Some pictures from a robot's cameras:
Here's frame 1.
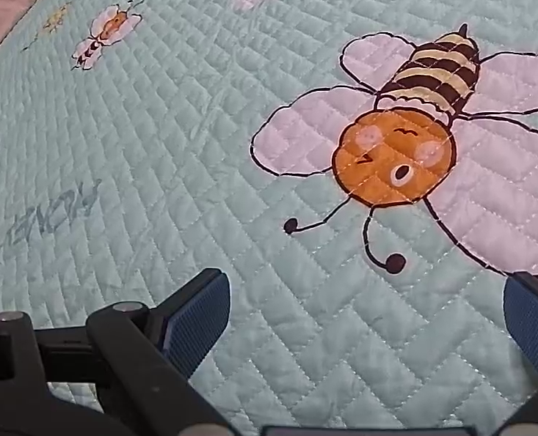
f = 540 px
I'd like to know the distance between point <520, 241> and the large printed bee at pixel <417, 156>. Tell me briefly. It comes to 2.7 in.
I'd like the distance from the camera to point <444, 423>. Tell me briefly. Close to 6.6 in.
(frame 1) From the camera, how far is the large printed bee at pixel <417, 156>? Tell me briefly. 9.4 in.
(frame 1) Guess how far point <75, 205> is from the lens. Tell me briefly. 15.7 in, roughly.
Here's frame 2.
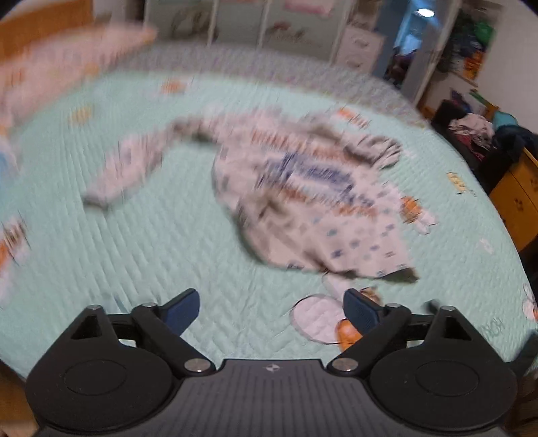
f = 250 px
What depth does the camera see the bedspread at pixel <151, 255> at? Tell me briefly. It's 12.1 in away.
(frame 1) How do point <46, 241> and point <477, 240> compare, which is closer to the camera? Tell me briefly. Point <477, 240>.
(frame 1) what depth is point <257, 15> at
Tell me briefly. 16.5 in.
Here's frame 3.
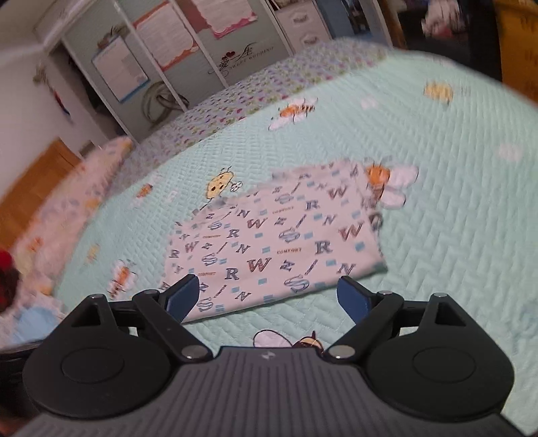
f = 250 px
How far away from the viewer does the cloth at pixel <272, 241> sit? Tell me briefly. Approximately 15.2 in.
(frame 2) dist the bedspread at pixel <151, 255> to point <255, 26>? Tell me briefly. approx 93.1 in
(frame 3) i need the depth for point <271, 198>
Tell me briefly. About 17.9 in.
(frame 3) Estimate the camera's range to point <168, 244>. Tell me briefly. That's 20.6 in.
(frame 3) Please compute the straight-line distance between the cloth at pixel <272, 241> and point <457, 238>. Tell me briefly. ~10.5 in
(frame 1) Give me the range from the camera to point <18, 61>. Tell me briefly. About 34.1 in.
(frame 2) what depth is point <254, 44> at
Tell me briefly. Maybe 73.3 in.
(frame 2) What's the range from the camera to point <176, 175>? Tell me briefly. Estimated at 16.2 in.
